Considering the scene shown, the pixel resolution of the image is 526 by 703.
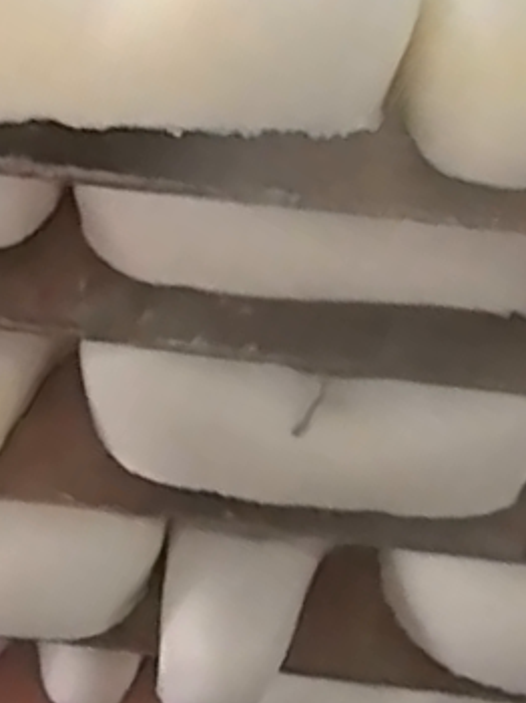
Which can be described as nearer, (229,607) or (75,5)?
(75,5)

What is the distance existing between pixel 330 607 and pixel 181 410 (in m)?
0.17

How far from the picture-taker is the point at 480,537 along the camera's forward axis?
0.51 metres

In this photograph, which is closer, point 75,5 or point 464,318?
point 75,5

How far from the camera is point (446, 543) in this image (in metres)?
0.51

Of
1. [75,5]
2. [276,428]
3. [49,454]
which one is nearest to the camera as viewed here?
[75,5]

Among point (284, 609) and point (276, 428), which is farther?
point (284, 609)

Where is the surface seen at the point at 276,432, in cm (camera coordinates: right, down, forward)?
(0.4, 3.0, 43.5)

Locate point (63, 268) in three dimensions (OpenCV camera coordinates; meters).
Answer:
(-0.077, -0.032, 0.458)

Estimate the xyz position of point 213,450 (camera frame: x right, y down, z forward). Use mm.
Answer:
(-18, 37, 439)

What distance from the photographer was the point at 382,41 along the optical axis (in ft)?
1.15

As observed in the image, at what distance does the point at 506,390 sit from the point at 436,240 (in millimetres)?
63

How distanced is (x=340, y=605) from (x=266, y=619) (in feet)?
0.22

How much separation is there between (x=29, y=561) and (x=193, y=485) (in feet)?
0.27

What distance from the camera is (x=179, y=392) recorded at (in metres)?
0.44

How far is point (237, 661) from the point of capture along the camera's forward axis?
49.0 centimetres

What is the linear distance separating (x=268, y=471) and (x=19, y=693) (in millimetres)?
228

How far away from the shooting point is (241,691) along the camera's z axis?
49.4cm

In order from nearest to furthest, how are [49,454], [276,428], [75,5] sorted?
[75,5]
[276,428]
[49,454]

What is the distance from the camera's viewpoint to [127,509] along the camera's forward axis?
481mm

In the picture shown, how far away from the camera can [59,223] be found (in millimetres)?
466

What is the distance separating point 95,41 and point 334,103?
7.2 centimetres

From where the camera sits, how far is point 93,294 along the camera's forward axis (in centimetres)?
45.4
